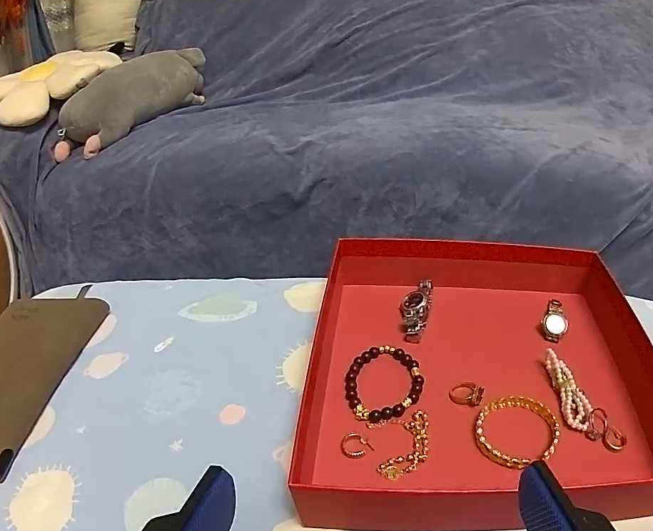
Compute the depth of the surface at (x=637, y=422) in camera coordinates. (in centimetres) Roughly 24.6 cm from the viewpoint.
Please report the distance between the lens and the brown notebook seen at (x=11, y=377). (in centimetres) Looks like 32.1 cm.
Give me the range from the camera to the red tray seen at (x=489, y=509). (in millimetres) Close to 186 mm.
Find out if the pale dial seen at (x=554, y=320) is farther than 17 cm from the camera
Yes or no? Yes.
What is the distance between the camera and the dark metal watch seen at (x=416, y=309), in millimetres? The depth is 356 mm.
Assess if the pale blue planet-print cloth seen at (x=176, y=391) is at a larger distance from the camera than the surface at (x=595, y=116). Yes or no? No.
